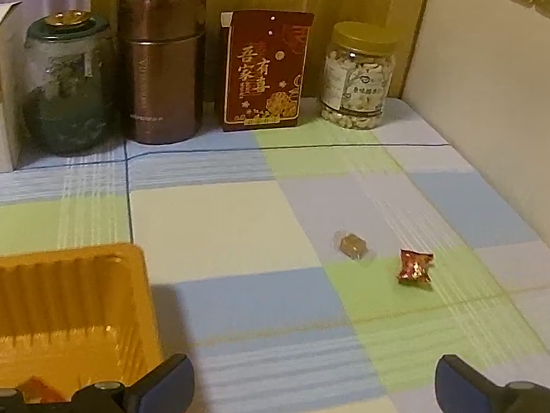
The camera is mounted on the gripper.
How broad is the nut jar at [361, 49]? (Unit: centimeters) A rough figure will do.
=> Approx. 9 cm.
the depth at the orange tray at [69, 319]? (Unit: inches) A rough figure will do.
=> Approx. 14 in.
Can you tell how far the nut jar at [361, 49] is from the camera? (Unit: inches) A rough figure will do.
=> Approx. 24 in.
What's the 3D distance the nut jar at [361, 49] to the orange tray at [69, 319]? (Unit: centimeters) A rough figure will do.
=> Approx. 49 cm.
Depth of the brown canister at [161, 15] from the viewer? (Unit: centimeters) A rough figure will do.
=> Approx. 48 cm.
